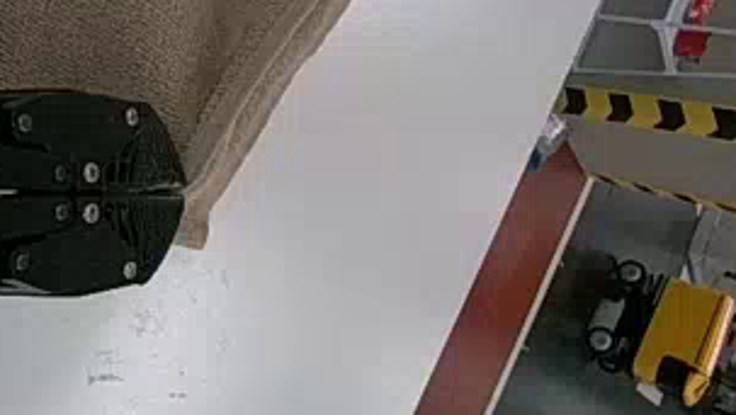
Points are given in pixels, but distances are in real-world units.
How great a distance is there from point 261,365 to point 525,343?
2.845 m

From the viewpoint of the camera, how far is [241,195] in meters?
0.290

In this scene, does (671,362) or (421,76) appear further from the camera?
(671,362)

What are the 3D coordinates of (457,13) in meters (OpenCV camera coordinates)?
(0.066, -0.144, 0.387)

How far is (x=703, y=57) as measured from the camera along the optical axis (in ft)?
6.532

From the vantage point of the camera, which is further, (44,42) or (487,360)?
(487,360)

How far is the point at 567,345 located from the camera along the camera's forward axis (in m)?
3.508

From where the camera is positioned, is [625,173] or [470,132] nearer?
[470,132]

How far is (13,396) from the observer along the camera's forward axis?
0.758ft

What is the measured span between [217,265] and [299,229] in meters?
0.059

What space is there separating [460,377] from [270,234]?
231.3 cm

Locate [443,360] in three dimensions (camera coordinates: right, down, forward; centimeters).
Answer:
(32.0, 65.2, 227.7)

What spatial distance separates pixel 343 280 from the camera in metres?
0.375

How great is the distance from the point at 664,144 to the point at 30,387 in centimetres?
239.7

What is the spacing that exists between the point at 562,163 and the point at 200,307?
2623 millimetres

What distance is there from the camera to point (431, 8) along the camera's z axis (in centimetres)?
36.3

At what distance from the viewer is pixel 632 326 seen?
147.64 inches

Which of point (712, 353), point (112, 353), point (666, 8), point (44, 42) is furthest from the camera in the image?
point (712, 353)

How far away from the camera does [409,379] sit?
480 mm

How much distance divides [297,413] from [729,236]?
667.9cm

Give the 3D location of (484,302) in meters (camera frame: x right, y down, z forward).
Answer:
(0.529, 0.430, 2.426)

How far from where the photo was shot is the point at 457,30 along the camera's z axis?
1.287ft

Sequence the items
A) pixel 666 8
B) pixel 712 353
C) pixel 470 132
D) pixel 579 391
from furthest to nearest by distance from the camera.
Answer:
pixel 579 391, pixel 712 353, pixel 666 8, pixel 470 132
